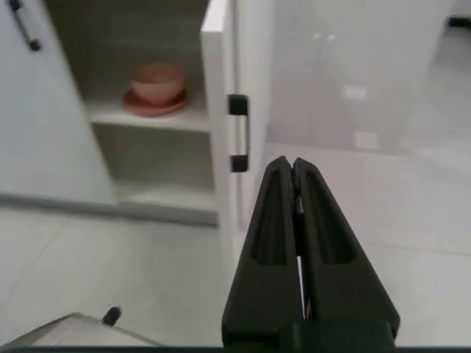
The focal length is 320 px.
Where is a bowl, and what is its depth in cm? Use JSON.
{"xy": [158, 78], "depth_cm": 82.3}
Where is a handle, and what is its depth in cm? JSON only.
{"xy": [29, 42], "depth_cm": 63.5}
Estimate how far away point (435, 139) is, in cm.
138.0
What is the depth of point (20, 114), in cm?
77.6
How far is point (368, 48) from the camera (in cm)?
109.5
